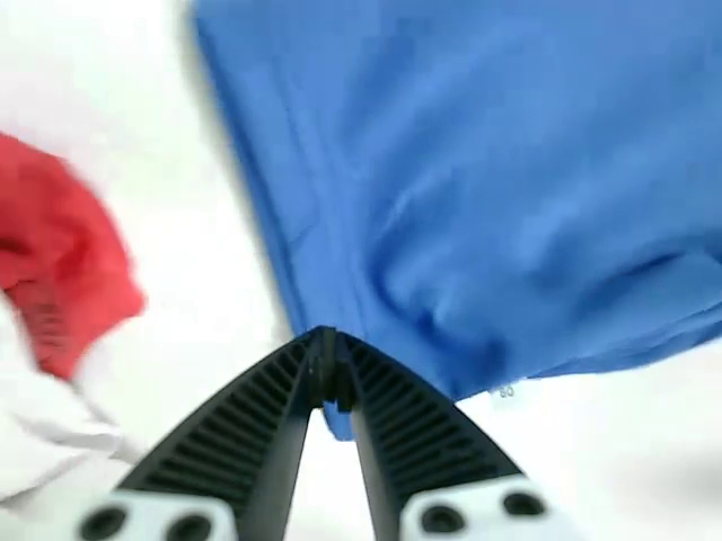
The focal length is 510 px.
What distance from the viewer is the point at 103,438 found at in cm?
20.2

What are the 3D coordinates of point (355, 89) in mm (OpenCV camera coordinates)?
(-1, -53, 148)

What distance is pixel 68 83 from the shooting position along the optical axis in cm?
14.5

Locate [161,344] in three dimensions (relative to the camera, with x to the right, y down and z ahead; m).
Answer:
(-0.074, 0.028, 0.189)

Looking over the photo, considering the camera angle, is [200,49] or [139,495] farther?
[200,49]

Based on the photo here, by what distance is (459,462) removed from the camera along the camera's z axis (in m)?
0.085

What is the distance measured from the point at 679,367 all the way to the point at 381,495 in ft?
0.551

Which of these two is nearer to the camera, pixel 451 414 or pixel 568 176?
pixel 451 414

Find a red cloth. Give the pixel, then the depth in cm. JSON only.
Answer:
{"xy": [56, 259], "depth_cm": 15.5}

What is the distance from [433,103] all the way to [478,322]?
8.1cm

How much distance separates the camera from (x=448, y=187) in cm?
16.3

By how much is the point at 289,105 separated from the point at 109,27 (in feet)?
0.168

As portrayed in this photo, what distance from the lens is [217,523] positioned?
0.072 metres

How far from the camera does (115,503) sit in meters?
0.075

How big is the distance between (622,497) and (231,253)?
204 millimetres

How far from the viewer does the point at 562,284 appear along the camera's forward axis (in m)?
0.180

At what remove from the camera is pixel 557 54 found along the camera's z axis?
0.475ft

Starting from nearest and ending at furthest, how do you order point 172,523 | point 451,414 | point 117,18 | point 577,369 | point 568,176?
point 172,523 → point 451,414 → point 117,18 → point 568,176 → point 577,369
